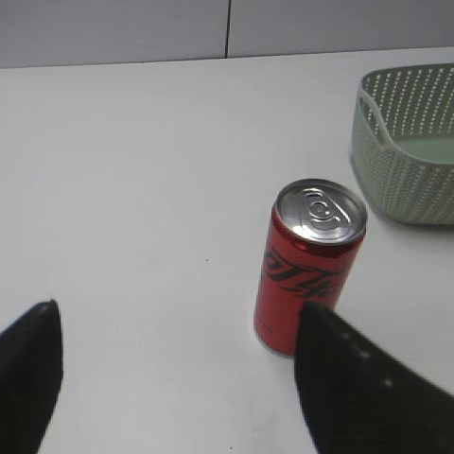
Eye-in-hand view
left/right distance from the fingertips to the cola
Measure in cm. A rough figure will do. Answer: right: 8 centimeters
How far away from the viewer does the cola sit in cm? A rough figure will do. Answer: roughly 28 centimeters
